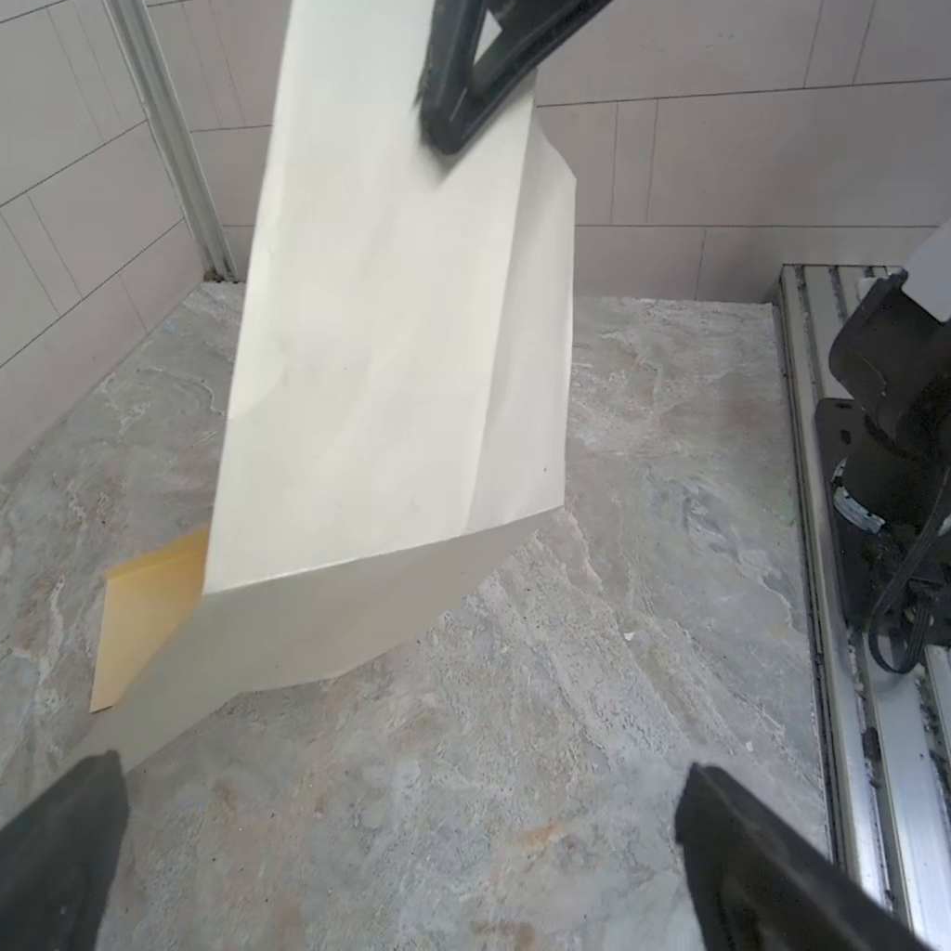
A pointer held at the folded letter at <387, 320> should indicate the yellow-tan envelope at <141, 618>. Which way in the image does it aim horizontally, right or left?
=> left
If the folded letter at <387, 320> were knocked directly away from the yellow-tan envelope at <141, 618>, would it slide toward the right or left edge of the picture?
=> right
